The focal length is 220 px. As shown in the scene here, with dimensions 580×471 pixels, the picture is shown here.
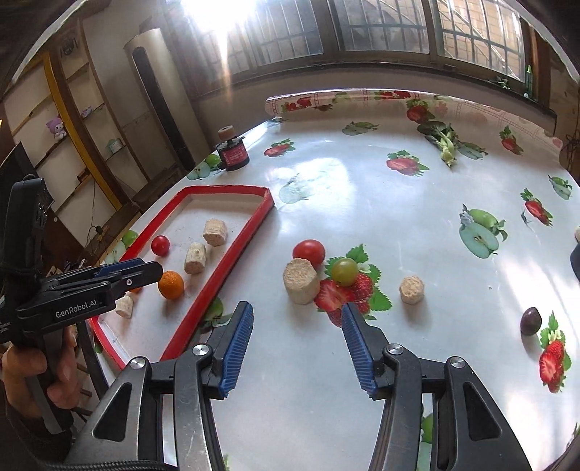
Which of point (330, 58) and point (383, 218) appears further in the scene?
point (330, 58)

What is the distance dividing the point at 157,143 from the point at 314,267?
2194 millimetres

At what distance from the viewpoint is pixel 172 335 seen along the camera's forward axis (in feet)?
0.703

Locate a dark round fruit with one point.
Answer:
[530, 321]

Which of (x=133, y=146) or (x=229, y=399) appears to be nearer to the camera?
(x=229, y=399)

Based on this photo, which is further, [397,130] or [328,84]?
[328,84]

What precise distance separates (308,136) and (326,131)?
0.046 metres

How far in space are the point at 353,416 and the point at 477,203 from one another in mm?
311

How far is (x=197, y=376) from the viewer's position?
0.061 m

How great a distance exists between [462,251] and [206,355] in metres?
0.261

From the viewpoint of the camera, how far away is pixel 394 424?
0.042 m

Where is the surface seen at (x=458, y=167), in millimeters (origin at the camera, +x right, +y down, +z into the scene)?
(287, -145, 298)

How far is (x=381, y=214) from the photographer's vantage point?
0.266 metres

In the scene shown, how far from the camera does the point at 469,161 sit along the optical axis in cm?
30.3

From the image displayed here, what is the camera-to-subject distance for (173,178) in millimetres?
1417

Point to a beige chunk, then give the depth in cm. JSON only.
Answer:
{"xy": [301, 280], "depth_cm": 20.0}

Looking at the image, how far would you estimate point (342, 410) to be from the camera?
14.1 centimetres

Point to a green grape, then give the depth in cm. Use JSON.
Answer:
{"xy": [344, 271], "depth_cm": 20.4}

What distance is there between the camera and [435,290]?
0.186 meters

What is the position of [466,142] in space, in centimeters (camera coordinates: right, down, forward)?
(38.4, -24.0, 34.9)

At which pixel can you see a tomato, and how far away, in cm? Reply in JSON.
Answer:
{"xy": [308, 251], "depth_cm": 22.1}
